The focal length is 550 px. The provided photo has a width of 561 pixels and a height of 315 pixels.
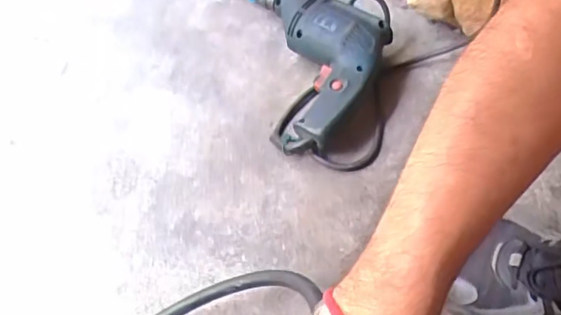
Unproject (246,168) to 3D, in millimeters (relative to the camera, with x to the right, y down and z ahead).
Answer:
(-39, 12, 647)

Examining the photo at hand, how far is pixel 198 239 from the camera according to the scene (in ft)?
1.978

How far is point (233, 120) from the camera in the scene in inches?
27.03

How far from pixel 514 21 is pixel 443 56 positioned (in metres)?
0.415

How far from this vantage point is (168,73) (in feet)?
2.428

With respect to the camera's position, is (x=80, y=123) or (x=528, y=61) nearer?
(x=528, y=61)

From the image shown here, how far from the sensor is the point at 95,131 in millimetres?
690

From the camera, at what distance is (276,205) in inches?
24.12

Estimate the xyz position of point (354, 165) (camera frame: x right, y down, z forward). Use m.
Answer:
(0.084, 0.009, 0.629)

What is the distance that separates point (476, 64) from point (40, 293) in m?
0.502

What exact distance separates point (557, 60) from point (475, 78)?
44 millimetres

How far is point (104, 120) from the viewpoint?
2.300 feet

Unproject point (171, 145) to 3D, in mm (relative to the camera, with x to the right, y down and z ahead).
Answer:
(-130, -14, 674)

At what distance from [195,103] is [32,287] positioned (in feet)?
0.894

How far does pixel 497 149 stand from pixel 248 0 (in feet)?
1.881

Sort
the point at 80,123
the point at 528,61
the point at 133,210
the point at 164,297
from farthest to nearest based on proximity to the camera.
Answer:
1. the point at 80,123
2. the point at 133,210
3. the point at 164,297
4. the point at 528,61

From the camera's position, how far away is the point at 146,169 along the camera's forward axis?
0.657 m

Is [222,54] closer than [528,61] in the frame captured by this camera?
No

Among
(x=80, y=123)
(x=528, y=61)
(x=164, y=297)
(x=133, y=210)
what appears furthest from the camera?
(x=80, y=123)

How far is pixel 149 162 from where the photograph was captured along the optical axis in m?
0.665

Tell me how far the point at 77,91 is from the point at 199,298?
0.354 m

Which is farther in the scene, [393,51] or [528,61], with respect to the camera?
[393,51]

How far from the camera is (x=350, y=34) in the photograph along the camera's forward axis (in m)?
0.654
